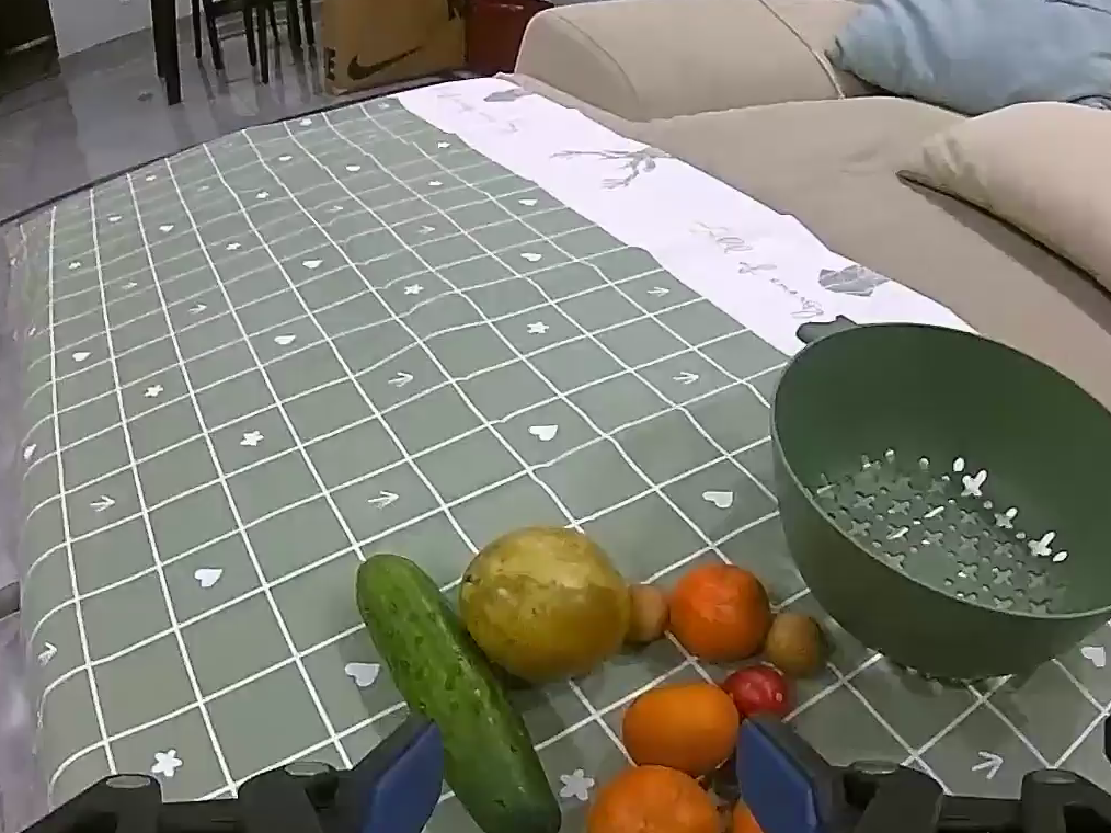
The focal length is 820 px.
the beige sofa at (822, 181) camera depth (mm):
715
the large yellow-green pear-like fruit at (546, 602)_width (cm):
6.1
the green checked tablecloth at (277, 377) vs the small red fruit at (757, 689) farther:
green checked tablecloth
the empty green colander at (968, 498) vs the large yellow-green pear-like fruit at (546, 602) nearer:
large yellow-green pear-like fruit
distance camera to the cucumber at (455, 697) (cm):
29.8
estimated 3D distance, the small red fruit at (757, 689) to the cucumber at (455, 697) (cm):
11.7
